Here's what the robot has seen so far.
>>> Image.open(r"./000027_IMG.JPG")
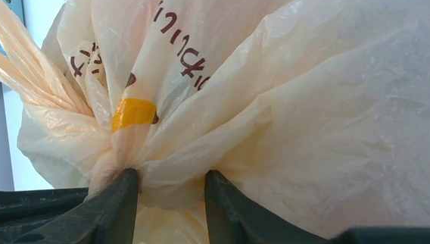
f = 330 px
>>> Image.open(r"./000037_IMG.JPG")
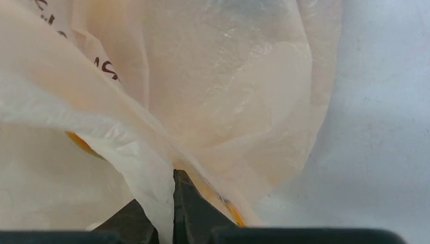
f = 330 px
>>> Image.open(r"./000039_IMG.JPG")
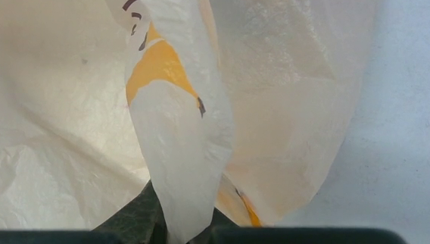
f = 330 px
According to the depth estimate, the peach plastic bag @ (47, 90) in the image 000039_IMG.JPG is 27.1 centimeters from the camera.
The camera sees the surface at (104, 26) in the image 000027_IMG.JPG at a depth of 13.9 centimeters.
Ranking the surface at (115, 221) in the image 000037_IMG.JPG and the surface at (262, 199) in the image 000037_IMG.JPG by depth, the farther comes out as the surface at (262, 199) in the image 000037_IMG.JPG.
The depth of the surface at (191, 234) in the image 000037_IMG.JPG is 7.3 centimeters.
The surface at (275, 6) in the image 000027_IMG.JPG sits 13.2 centimeters from the camera.
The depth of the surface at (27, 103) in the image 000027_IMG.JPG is 15.3 centimeters.
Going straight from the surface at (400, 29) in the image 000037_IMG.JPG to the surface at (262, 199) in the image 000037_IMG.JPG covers 12.8 centimeters.
